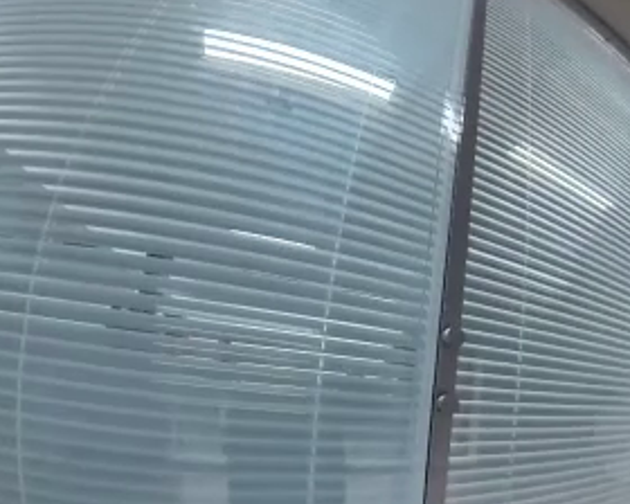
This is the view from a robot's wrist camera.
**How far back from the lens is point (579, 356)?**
Its depth is about 48.1cm.

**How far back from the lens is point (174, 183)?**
Its depth is about 48.4cm.

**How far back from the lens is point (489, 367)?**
Its depth is about 44.7cm.

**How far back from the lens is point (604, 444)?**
Its depth is about 43.1cm.

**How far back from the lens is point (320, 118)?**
Its depth is about 54.3cm.

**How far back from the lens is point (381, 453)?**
Its depth is about 40.1cm.

